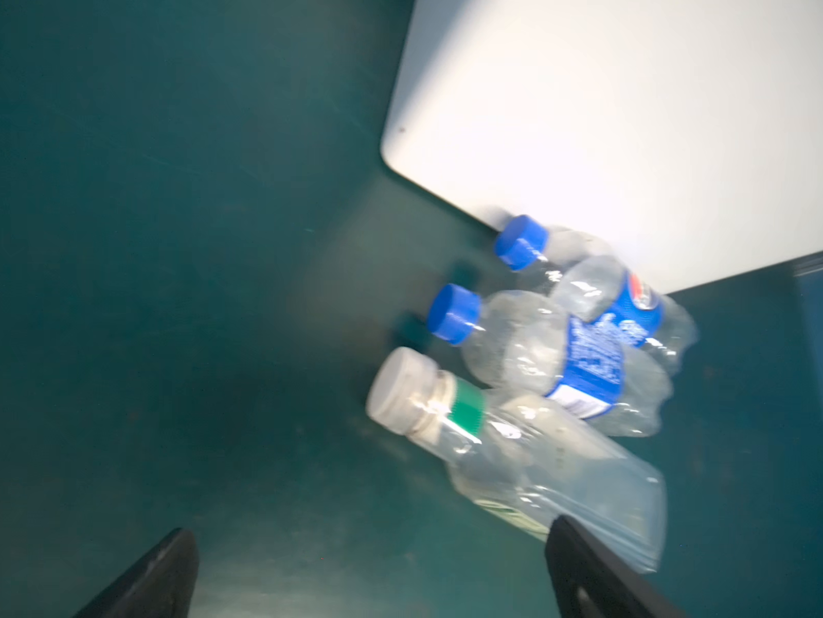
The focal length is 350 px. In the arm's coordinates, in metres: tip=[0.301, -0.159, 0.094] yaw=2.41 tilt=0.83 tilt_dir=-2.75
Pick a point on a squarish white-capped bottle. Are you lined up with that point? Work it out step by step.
Squarish white-capped bottle: at (532, 464)
Where the gripper would land if it went straight down: (286, 492)
Gap right in the image ≈ 0.107 m
Gap up in the image ≈ 0.011 m
Image right, in the arm's axes = (cos(yaw), sin(yaw)) = (cos(2.41), sin(2.41)) = (-0.744, 0.668)
Image up, in the arm's axes = (-sin(yaw), cos(yaw)) = (-0.668, -0.744)
Move = gap right × image right + gap up × image up = 0.107 × (-0.744, 0.668) + 0.011 × (-0.668, -0.744) = (-0.087, 0.063) m
Goal = tip + move = (0.301, -0.159) + (-0.087, 0.063) = (0.214, -0.096) m
Distance to move = √((-0.087)² + 0.063²) = 0.107 m
Lined up (within 0.02 m)? 0.107 ≥ 0.02, so no
